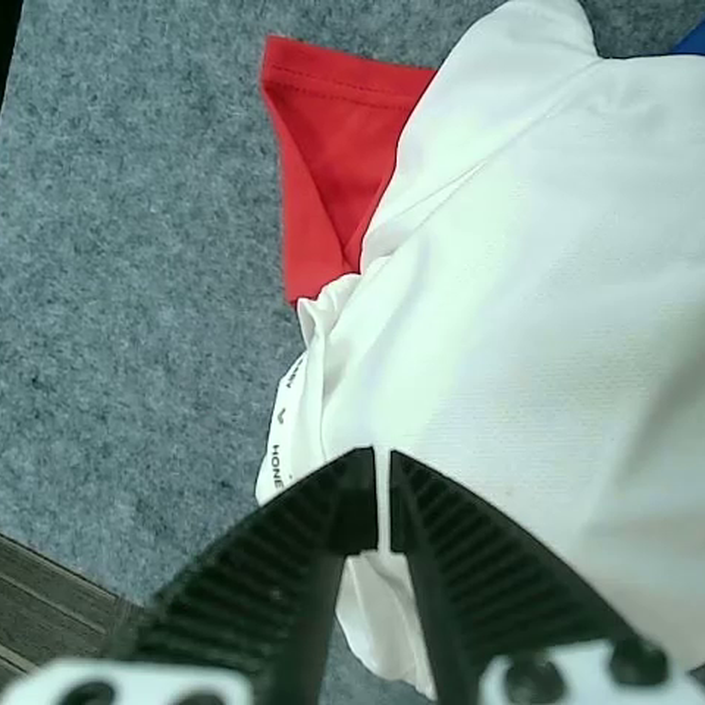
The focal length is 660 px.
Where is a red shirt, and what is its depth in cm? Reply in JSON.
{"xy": [329, 163], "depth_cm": 25.7}
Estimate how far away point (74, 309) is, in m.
0.306
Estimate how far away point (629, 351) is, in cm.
15.8
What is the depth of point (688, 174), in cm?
17.0
